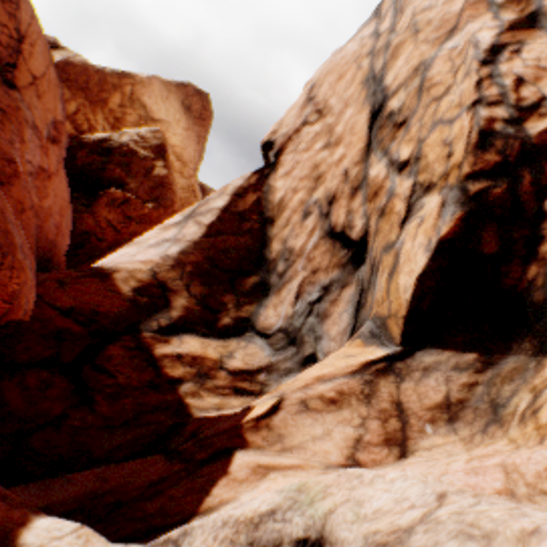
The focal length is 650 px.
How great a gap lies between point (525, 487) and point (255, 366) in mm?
10911

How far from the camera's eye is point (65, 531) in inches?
287

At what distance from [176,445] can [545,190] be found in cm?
898

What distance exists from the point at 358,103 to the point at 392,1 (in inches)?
173

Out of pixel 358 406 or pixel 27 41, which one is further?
pixel 27 41

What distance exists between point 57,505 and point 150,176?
42.5 meters

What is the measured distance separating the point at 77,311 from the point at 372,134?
9019 mm

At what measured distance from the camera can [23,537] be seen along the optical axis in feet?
23.5

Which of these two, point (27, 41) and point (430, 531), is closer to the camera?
point (430, 531)

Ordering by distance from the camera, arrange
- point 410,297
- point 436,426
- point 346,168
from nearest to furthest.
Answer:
1. point 436,426
2. point 410,297
3. point 346,168

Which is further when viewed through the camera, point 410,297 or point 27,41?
point 27,41

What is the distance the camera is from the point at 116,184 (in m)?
50.5

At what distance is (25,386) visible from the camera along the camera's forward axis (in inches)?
618

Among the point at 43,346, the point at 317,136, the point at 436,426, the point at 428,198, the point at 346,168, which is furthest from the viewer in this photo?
the point at 317,136

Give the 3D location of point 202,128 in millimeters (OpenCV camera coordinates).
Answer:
(-6812, -15713, 74715)

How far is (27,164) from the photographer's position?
89.2ft

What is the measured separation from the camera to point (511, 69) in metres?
14.4

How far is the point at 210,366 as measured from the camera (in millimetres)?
17816

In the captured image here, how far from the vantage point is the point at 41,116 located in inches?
1217

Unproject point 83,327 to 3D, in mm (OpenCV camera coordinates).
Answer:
(-4411, 1384, 17286)

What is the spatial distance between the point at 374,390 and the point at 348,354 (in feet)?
5.03

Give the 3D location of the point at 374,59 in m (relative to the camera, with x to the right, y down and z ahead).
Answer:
(3.27, -6.64, 20.19)

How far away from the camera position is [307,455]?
34.1ft
